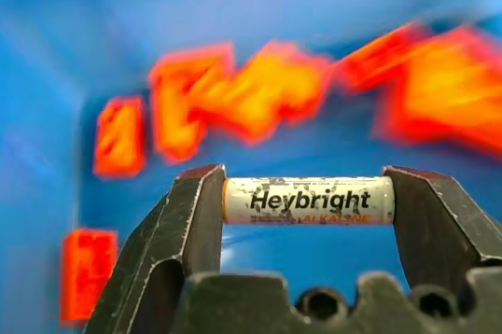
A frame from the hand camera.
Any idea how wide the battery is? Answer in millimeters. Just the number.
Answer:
12
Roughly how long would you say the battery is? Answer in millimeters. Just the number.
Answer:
46
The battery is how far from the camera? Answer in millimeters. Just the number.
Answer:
97
